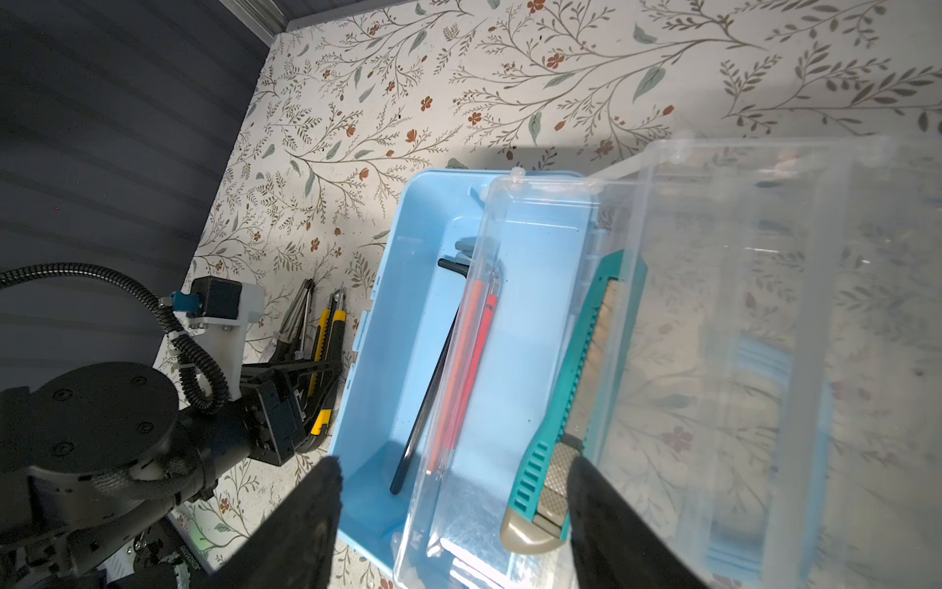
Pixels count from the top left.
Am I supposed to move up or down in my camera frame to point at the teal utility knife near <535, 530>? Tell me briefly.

Should be down.

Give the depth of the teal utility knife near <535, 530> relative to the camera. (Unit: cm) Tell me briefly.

That's 16.5cm.

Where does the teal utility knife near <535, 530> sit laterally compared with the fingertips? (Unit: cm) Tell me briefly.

4.2cm right, roughly.

